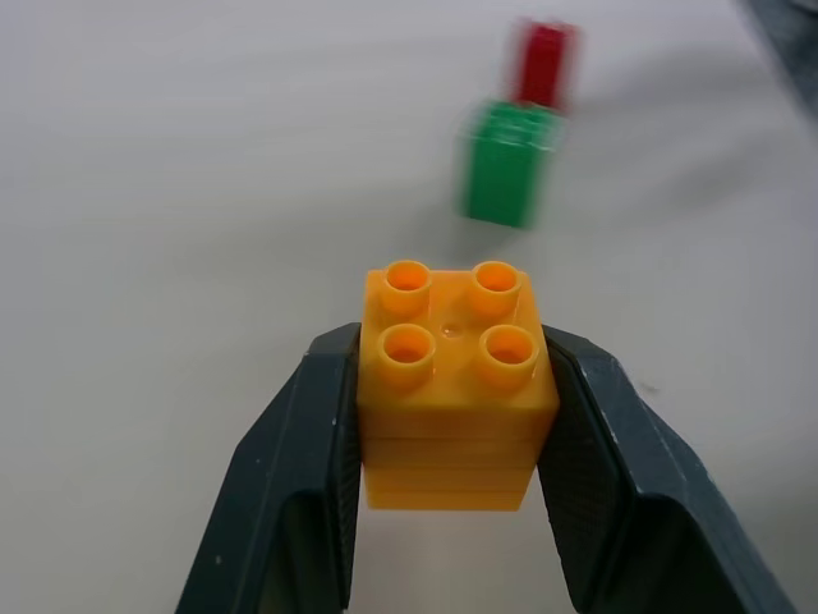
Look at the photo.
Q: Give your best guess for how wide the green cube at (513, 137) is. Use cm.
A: roughly 3.0 cm
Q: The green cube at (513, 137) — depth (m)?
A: roughly 0.199 m
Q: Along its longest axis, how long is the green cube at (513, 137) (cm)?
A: roughly 5.0 cm
